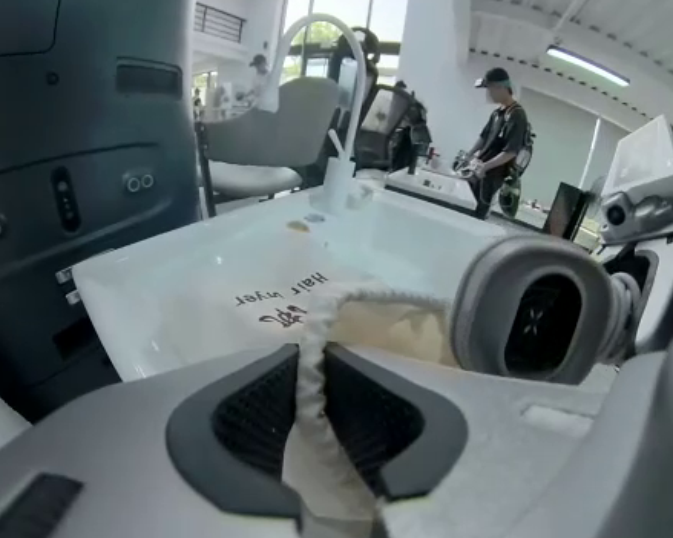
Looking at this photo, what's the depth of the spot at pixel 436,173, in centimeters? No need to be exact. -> 138 centimeters from the camera.
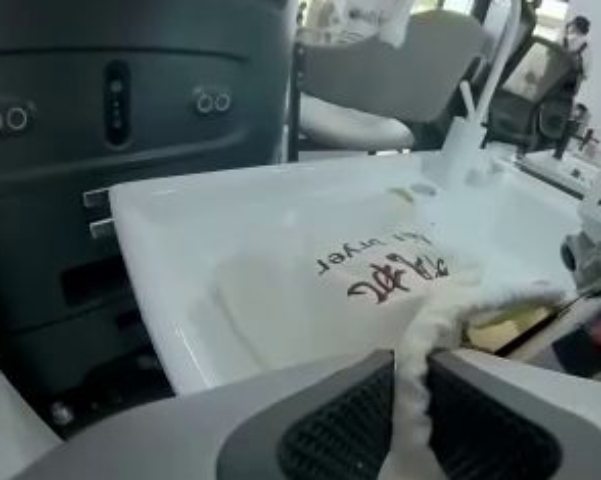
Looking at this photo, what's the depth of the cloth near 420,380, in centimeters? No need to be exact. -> 10 centimeters from the camera.
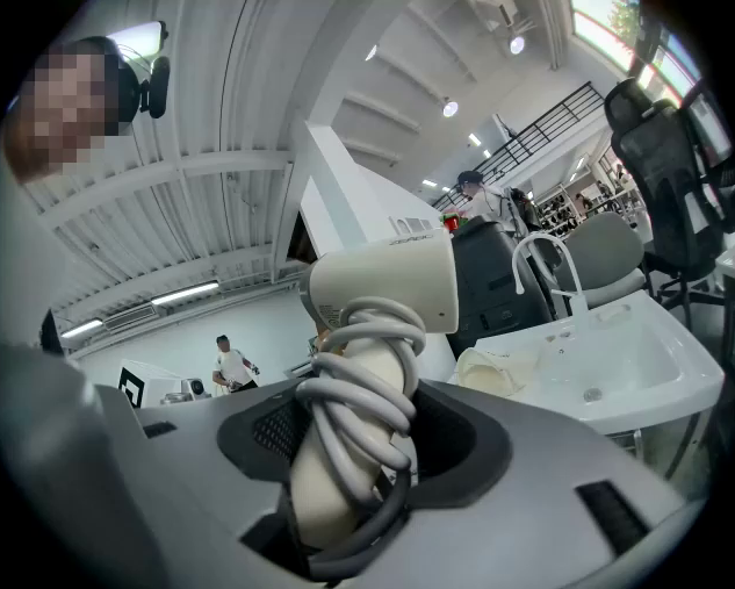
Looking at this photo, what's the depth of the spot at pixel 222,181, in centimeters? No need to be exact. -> 133 centimeters from the camera.
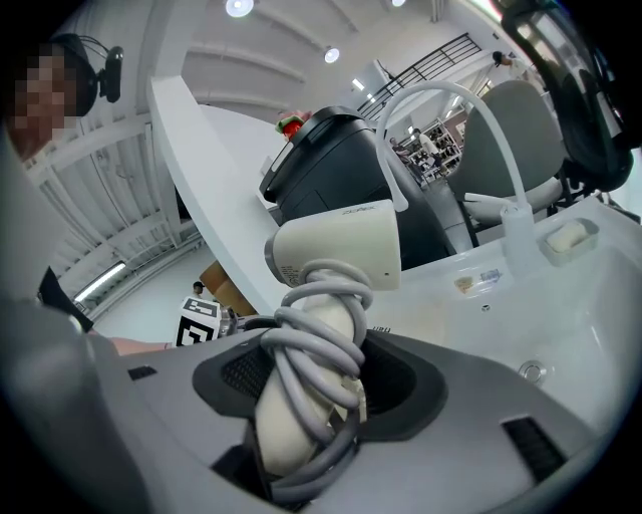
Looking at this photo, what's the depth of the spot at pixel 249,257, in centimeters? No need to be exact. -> 51 centimeters from the camera.
